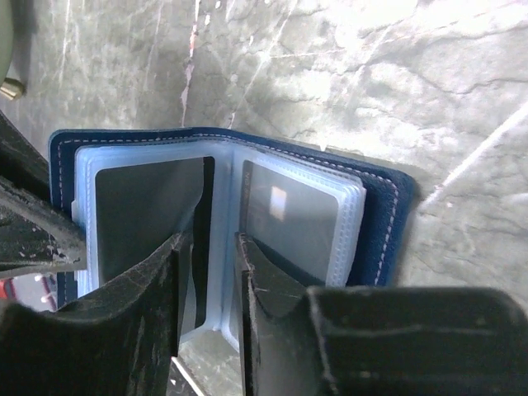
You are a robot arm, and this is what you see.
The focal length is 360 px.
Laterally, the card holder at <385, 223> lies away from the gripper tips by 54 mm to the right.
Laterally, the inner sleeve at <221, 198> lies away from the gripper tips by 4 mm to the right.
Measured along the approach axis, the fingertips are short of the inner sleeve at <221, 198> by 17 mm.
